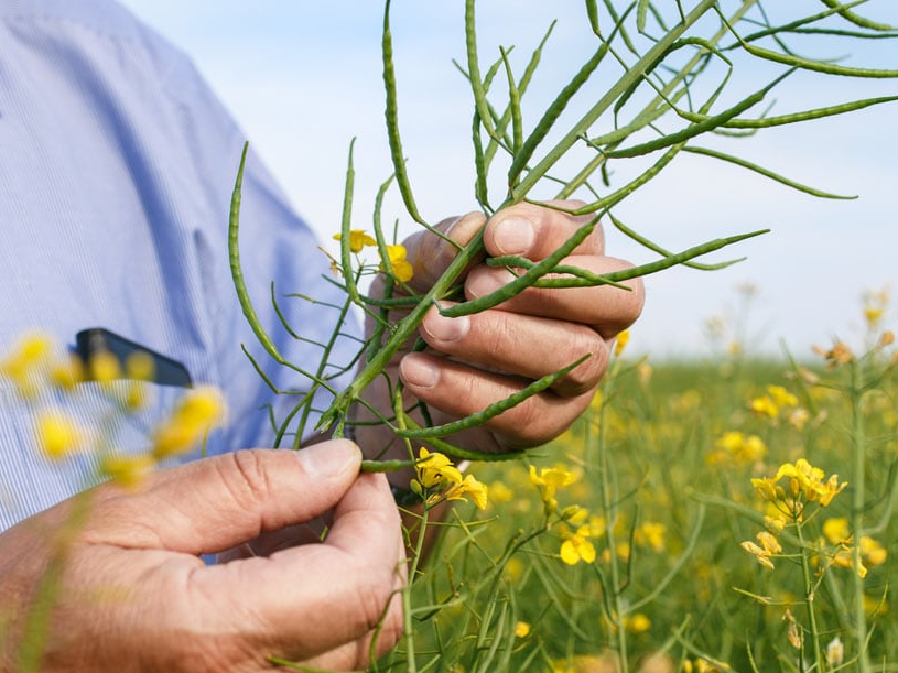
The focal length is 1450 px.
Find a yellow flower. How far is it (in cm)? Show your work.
Position in the image: (800, 485)
Endpoints: (752, 484), (845, 487)
Size in pixels = √((845 − 752)² + (487 − 484)²) = 93 px
Real size ≈ 4.0 cm
Distance = focal length × real size / size in pixels = 1450 × 4.0 / 93 = 62.4 cm
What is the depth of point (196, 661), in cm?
47.4
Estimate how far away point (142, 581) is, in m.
0.471
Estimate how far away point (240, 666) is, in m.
0.484
